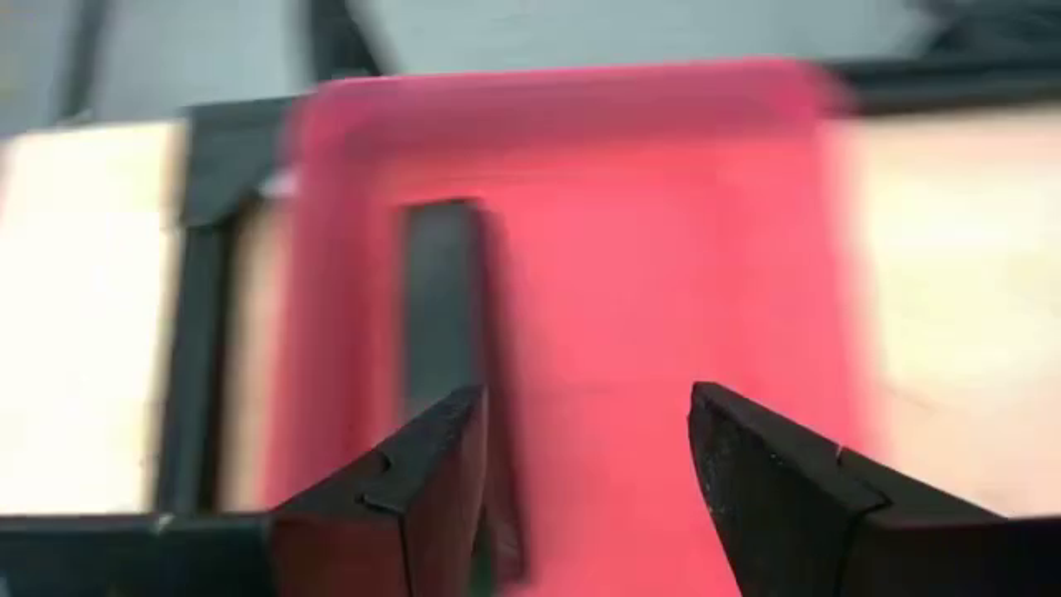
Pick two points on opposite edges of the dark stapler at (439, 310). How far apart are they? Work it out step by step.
Actual size ≈ 2.6 cm
Edge pixels: (405, 310), (478, 310)
Apparent size = 478 - 405 = 73 px
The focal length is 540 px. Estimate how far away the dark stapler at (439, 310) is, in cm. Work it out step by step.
Distance from the camera = focal length * actual size / apparent size = 540 * 2.6 / 73 = 19.2 cm
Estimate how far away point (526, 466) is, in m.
0.221
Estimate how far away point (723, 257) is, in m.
0.233
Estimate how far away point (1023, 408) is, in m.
0.211
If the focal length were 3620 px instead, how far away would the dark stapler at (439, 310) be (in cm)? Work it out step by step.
Distance from the camera = focal length * actual size / apparent size = 3620 * 2.6 / 73 = 128.9 cm
